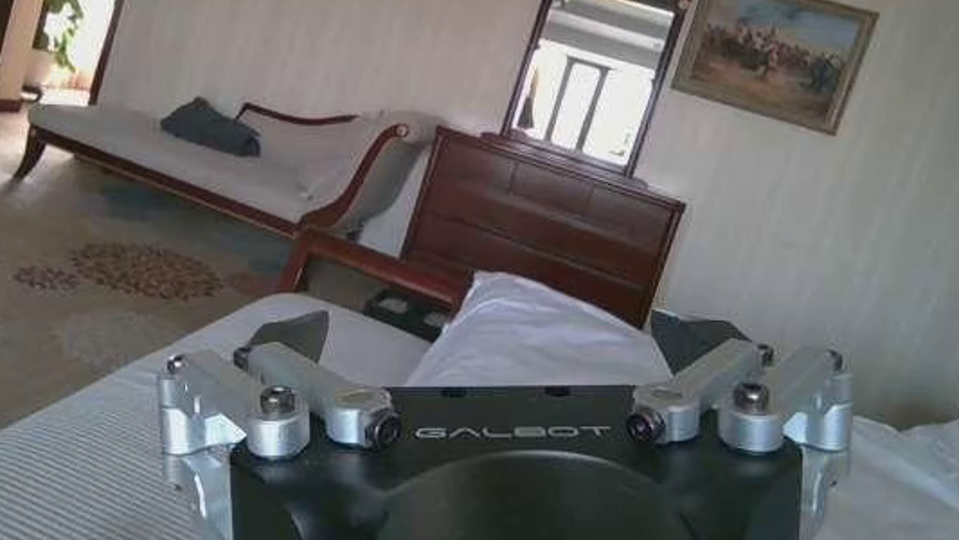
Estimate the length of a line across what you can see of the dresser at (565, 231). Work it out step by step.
Actual size ≈ 113.7 cm
Edge pixels: (421, 190), (665, 260)
Size in the image = sqrt((665 - 421)^2 + (260 - 190)^2) = 254 px
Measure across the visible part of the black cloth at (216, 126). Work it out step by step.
Actual size ≈ 46.4 cm
Edge pixels: (174, 111), (260, 143)
Size in the image = sqrt((260 - 174)^2 + (143 - 111)^2) = 92 px
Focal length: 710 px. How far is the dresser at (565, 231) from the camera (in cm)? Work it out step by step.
Distance from the camera = focal length * actual size / size in the image = 710 * 113.7 / 254 = 317.8 cm
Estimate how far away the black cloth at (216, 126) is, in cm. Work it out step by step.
Distance from the camera = focal length * actual size / size in the image = 710 * 46.4 / 92 = 358.1 cm
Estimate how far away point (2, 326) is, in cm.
202.4
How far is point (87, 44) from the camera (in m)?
5.00
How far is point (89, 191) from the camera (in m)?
3.54
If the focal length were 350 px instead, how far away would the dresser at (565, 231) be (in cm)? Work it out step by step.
Distance from the camera = focal length * actual size / size in the image = 350 * 113.7 / 254 = 156.7 cm
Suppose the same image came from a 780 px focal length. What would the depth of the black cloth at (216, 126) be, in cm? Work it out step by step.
Distance from the camera = focal length * actual size / size in the image = 780 * 46.4 / 92 = 393.4 cm
